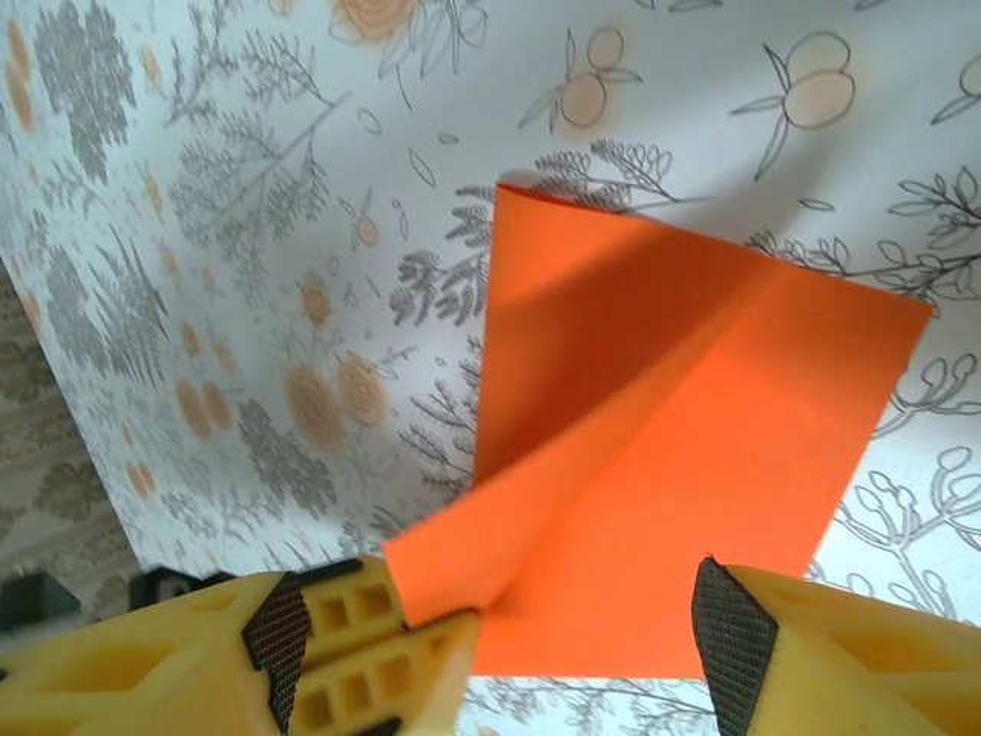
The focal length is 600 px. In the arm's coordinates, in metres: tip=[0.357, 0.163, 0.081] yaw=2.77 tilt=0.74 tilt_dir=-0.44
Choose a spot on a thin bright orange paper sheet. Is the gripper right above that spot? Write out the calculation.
Thin bright orange paper sheet: at (685, 387)
Where the gripper would land: (694, 434)
Gap right in the picture ≈ -0.002 m
Gap up in the picture ≈ 0.012 m
Picture right, in the arm's axes = (cos(yaw), sin(yaw)) = (cos(2.77), sin(2.77)) = (-0.932, 0.363)
Picture up, in the arm's axes = (-sin(yaw), cos(yaw)) = (-0.363, -0.932)
Move = gap right × picture right + gap up × picture up = -0.002 × (-0.932, 0.363) + 0.012 × (-0.363, -0.932) = (-0.002, -0.012) m
New position = tip + move = (0.357, 0.163) + (-0.002, -0.012) = (0.355, 0.151) m
Distance to move = √((-0.002)² + (-0.012)²) = 0.012 m
Lined up (within 0.02 m)? 0.012 < 0.02, so yes
